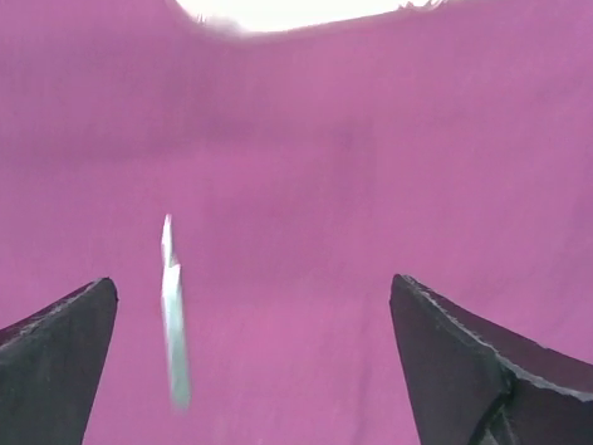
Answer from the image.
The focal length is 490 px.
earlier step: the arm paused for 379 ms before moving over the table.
In this picture, how far from the camera is the spot at pixel (480,8) (meters)? No need to be exact. Return JSON.
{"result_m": 0.24}

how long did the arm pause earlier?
it paused for 379 ms.

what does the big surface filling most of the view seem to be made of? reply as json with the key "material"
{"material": "fabric"}

Compute the depth of the cloth at (373,186) in camera coordinates. Answer in meters. No need to be exact. Return JSON.
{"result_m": 0.27}

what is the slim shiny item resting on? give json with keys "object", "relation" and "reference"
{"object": "thin silvery object", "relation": "on", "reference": "pinkish-purple cloth"}

Distance between the cloth at (373,186) and the spot at pixel (588,229) please
Answer in meters. No need to be exact. Return JSON.
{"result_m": 0.13}

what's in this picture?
a thin, pale silvery object lies on a pinkish-purple cloth, with two dark gripper fingers at the lower edges and a bright white patch at the top.

